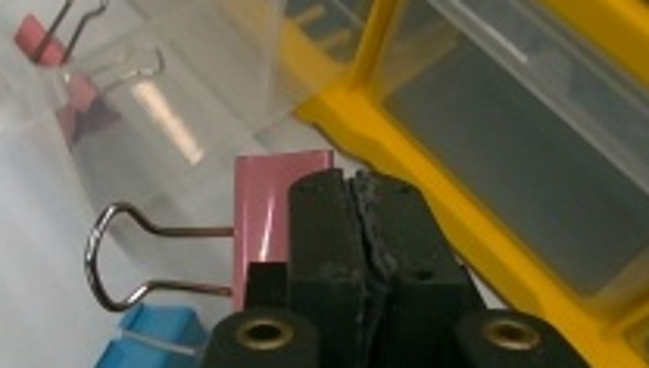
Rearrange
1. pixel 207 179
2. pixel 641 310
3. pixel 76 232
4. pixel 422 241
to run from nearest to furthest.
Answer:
1. pixel 422 241
2. pixel 641 310
3. pixel 76 232
4. pixel 207 179

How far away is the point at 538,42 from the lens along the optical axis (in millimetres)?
173

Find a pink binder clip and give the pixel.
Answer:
(266,222)

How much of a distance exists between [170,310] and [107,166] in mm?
48

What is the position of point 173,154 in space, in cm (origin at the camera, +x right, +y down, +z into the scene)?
(-4.7, -0.9, 20.8)

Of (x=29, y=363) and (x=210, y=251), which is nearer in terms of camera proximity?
(x=29, y=363)

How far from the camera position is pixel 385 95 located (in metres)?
0.25

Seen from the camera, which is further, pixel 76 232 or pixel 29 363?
pixel 76 232

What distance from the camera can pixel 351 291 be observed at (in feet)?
0.25

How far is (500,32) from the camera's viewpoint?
17.9cm

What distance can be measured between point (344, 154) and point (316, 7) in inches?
3.23

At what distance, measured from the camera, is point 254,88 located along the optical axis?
8.36 inches

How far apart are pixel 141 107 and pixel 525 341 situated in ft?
0.43

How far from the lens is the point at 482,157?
0.23 meters

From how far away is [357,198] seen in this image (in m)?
0.10

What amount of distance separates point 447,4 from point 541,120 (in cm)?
4.5

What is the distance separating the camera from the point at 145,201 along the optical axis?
0.24 metres

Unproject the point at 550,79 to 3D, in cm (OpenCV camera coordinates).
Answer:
(5.7, -2.6, 17.3)
